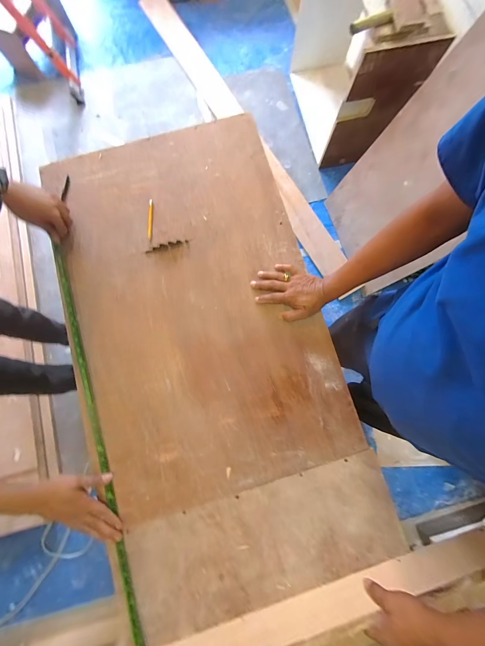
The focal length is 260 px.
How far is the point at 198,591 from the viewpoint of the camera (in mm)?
535

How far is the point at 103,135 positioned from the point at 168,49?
0.76m

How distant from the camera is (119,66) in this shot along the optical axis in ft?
5.63

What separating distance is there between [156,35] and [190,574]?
9.284ft

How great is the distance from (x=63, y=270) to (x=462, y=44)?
1345 mm

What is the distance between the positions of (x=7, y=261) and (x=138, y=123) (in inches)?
46.15

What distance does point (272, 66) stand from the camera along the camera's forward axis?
170.2 centimetres

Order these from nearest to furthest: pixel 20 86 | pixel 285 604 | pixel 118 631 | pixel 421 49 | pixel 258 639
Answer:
pixel 258 639
pixel 285 604
pixel 421 49
pixel 118 631
pixel 20 86

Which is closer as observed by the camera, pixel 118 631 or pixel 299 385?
pixel 299 385

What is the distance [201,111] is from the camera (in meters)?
1.69

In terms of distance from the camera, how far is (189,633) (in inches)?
20.33

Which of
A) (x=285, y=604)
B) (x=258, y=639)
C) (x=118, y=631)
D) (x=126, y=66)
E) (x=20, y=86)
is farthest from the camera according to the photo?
(x=126, y=66)

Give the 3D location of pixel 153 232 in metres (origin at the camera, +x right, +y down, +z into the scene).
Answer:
(-0.230, -0.235, 0.667)

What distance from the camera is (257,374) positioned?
613 mm

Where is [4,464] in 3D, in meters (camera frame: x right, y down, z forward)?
(-1.083, 0.648, 1.178)

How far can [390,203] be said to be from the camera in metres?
1.15

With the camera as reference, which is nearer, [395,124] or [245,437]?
[245,437]

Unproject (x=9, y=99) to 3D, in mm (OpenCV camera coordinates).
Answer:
(-1421, -1363, 1572)

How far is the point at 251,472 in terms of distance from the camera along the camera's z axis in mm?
570

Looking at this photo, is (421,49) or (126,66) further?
(126,66)

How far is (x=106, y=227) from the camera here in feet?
2.20

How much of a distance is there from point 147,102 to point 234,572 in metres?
2.31

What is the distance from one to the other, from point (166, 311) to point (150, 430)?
0.28 metres
